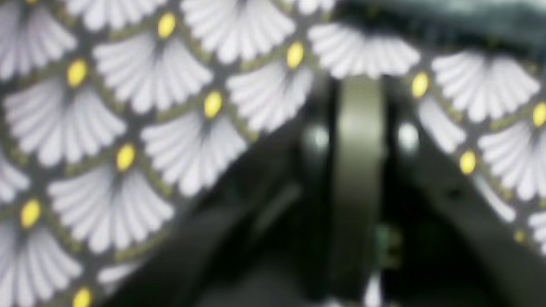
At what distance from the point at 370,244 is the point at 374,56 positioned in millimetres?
81

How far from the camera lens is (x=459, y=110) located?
0.525ft

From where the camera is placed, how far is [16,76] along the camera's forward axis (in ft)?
0.536

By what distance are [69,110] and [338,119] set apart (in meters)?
0.095

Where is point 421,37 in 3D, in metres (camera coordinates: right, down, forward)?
(0.046, -0.035, 0.163)

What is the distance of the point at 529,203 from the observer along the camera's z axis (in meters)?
0.156

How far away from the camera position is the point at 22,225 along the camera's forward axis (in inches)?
6.22

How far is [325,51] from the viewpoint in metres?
0.163

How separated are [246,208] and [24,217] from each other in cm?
9.9

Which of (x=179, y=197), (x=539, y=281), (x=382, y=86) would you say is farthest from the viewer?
(x=179, y=197)

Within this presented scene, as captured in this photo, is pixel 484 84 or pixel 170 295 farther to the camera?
pixel 484 84

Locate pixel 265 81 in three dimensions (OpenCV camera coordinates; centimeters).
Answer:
(-0.1, -2.1, 16.2)

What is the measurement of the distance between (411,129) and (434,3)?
0.226 ft

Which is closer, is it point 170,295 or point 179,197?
point 170,295

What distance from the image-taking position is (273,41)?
0.537 feet

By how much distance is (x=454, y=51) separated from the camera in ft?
0.532

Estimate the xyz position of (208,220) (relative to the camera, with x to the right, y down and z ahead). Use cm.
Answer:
(-0.9, 1.0, 8.1)

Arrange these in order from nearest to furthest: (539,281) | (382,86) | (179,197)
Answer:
1. (539,281)
2. (382,86)
3. (179,197)

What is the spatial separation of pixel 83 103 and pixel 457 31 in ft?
0.365

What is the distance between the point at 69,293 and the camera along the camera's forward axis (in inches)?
6.12

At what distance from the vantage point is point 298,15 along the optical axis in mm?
164

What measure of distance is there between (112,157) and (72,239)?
0.080 ft

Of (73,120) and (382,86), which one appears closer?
(382,86)
